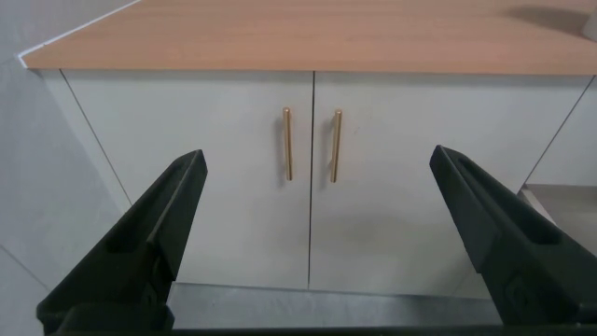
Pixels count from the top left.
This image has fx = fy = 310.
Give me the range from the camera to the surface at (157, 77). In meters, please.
0.456
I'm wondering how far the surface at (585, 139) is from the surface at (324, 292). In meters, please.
0.753
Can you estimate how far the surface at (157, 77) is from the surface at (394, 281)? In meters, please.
0.757
